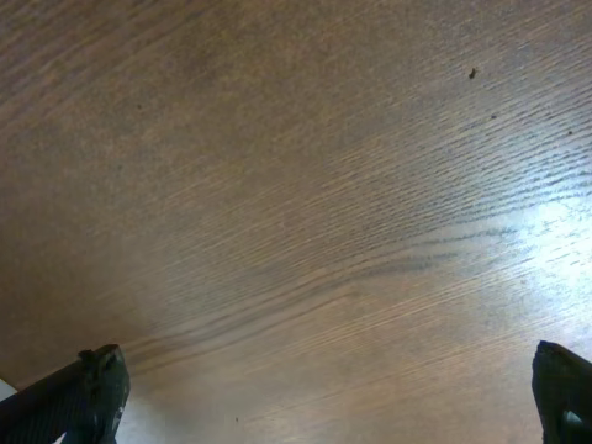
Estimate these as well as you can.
### i need the depth for the point at [391, 418]
I need it in cm. No need to be exact.
29

### depth of the point at [324, 100]
I need it in cm. No need to be exact.
19

### Please compute the straight-line distance between the point at [173, 154] and the point at [450, 343]. I need it in cm. No need to be exact.
21

### depth of the point at [450, 128]
I need it in cm. No need to be exact.
19

### Tell me if the point at [450, 343] is nearer to the camera than 40 cm.
Yes.

### Which is the closer of the two, the point at [320, 392] or the point at [363, 231]?
point at [363, 231]

### The point at [173, 154] is less than 30 cm from camera, true?
Yes.

### Roughly how far is the point at [320, 392] from the point at [324, 100] in the actual scene? I need it in cm. No need to be exact.
20

